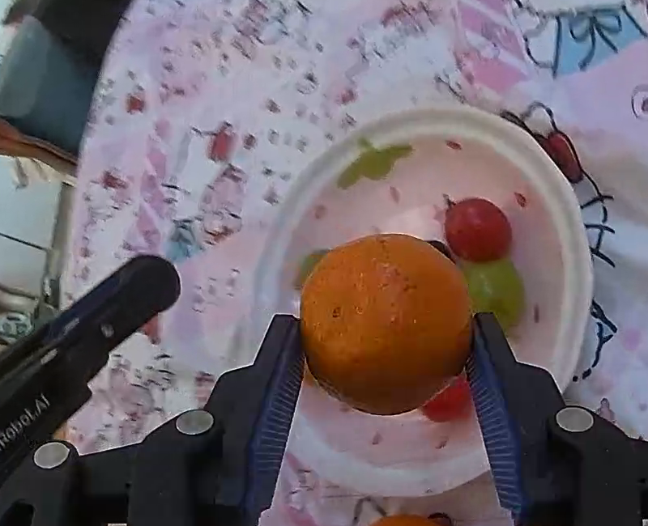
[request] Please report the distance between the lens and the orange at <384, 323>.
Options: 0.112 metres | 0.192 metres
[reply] 0.112 metres
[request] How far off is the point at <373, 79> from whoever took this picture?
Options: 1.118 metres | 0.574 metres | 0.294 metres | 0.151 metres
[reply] 0.294 metres
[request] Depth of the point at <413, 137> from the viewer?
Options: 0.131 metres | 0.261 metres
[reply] 0.261 metres
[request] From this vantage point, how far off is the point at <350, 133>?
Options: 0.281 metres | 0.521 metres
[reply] 0.281 metres
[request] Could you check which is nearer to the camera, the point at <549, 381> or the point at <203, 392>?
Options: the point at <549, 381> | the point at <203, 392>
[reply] the point at <549, 381>
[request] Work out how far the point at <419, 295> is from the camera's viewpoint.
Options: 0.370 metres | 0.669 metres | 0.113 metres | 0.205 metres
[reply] 0.113 metres
